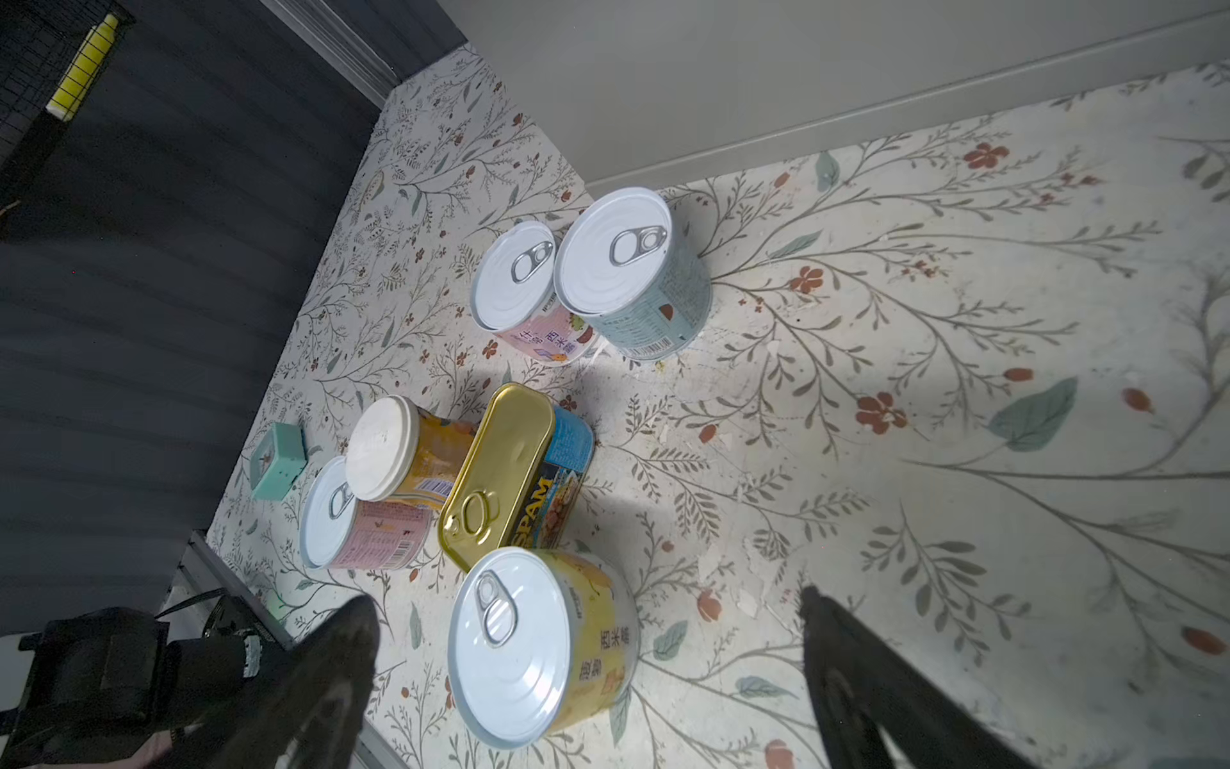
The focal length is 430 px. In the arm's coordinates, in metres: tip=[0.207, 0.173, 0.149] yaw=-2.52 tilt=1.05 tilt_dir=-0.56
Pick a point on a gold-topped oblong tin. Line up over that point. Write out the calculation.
Gold-topped oblong tin: pixel (513, 473)
Spot straight below the gripper: (752, 609)
Gap right in the picture ≈ -0.108 m
Gap up in the picture ≈ 0.065 m
Picture right, in the arm's axes = (cos(yaw), sin(yaw)) = (cos(-2.52), sin(-2.52)) = (-0.813, -0.582)
Picture up, in the arm's axes = (-sin(yaw), cos(yaw)) = (0.582, -0.813)
Move = gap right × picture right + gap up × picture up = -0.108 × (-0.813, -0.582) + 0.065 × (0.582, -0.813) = (0.126, 0.010) m
New position = tip + move = (0.207, 0.173) + (0.126, 0.010) = (0.333, 0.183) m
Length of the move = √(0.126² + 0.010²) = 0.126 m
Lined up before moving (within 0.02 m)? 0.126 ≥ 0.02, so no
